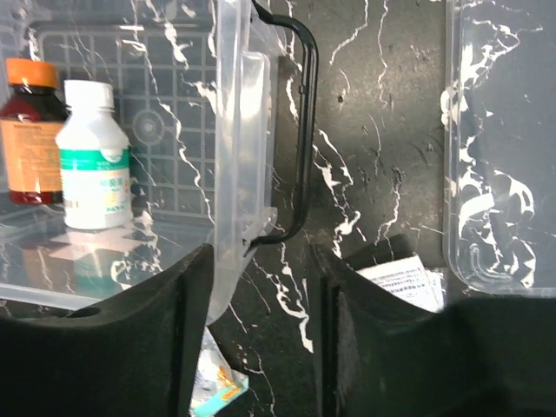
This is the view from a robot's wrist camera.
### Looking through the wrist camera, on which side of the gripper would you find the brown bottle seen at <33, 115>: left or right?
left

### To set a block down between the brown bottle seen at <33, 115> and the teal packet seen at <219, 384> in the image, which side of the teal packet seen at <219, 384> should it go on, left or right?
left

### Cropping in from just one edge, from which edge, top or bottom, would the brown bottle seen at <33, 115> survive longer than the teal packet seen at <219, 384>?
bottom

